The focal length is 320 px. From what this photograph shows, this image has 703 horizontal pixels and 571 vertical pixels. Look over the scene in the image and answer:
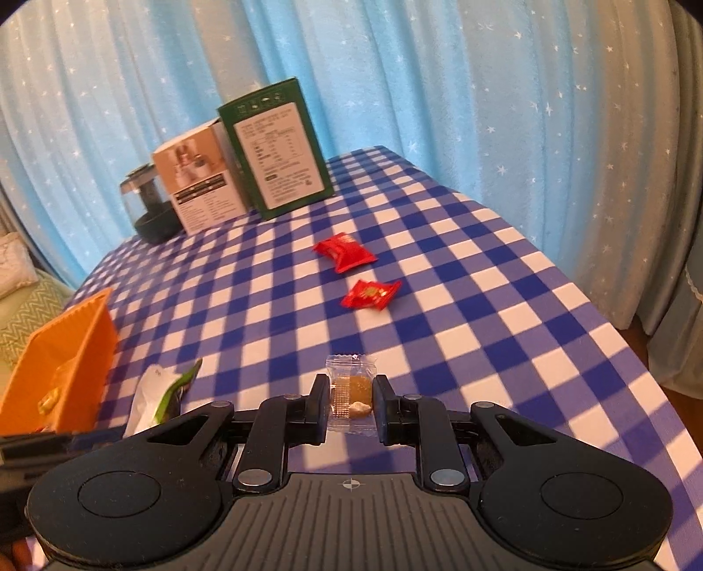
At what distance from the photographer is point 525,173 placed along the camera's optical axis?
71.4cm

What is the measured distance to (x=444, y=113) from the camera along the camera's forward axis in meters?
0.669

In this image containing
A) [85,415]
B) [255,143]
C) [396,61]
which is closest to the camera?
[85,415]

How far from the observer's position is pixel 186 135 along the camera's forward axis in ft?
1.576

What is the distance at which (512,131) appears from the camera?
655 millimetres

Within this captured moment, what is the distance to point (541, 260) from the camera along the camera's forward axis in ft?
0.925

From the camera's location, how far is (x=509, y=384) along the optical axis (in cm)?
20.2

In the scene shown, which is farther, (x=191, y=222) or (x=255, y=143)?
(x=191, y=222)

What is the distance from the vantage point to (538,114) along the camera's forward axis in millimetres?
603

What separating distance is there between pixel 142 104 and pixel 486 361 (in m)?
1.006

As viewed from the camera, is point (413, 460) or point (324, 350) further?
point (324, 350)

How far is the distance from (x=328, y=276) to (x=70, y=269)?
1482mm

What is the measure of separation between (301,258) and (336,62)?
0.517 meters

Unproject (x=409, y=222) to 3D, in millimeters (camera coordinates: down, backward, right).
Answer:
(-101, -391, 72)

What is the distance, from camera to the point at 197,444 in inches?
2.58

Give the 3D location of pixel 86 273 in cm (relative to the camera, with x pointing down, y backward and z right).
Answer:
(-13.9, -112.7, -118.8)

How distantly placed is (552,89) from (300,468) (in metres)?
0.906
